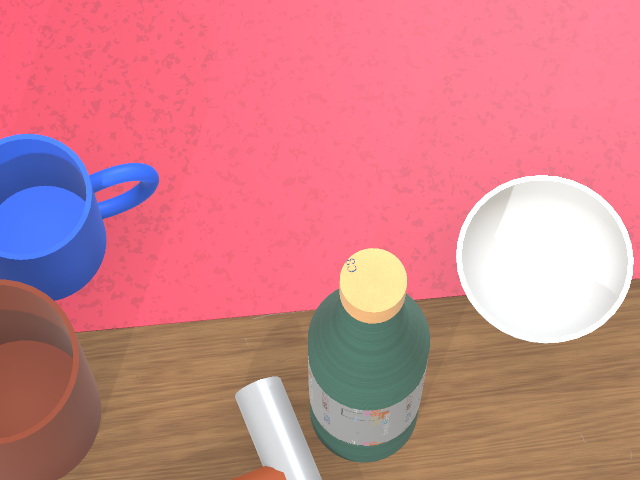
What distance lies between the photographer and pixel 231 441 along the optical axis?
108.9 cm

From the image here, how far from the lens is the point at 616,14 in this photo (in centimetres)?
117.3

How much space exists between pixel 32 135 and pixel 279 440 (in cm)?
21.2

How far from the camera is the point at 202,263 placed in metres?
1.122

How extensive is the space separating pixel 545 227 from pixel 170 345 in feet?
0.731

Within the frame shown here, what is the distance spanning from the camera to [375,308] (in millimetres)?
872

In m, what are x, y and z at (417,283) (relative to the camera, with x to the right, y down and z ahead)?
(0.055, 0.025, 1.118)

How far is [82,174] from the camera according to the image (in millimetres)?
1061

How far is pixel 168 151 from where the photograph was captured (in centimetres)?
114.5

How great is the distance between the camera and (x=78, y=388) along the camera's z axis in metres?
1.003

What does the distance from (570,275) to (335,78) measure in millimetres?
181

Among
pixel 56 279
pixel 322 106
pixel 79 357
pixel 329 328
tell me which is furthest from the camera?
pixel 322 106

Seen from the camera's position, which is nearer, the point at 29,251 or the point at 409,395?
the point at 409,395

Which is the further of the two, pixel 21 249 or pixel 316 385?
pixel 21 249

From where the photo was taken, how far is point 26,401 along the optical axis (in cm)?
109.1

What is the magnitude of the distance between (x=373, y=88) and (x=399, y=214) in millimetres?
80

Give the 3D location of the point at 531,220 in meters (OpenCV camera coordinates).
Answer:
(0.120, -0.011, 1.123)
